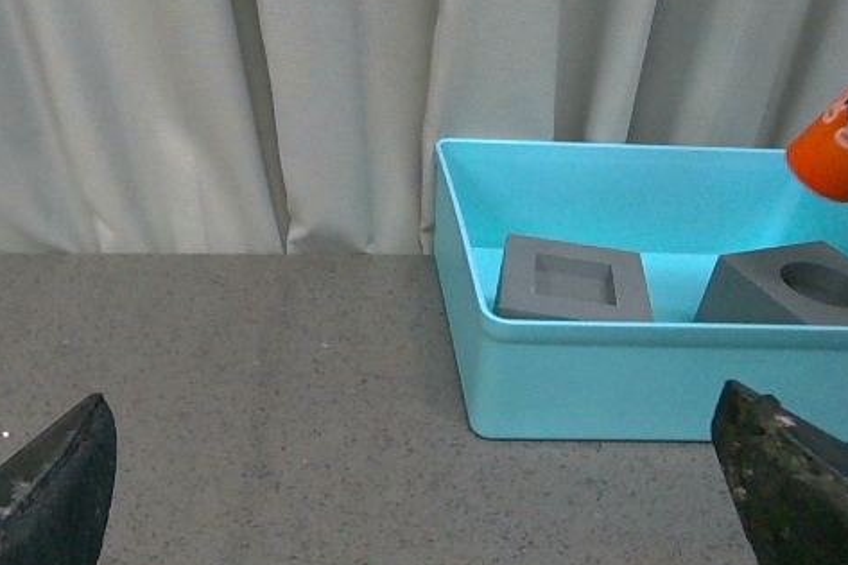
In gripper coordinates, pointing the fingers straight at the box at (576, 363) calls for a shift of 12 centimeters right and 17 centimeters down.
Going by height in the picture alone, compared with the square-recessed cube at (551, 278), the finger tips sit lower.
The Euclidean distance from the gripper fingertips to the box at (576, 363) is 33 centimeters.
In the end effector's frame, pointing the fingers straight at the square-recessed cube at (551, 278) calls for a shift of 13 centimeters right and 17 centimeters down.
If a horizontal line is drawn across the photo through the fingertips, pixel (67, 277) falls above it.
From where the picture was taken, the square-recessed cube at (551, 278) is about 47 centimeters away.
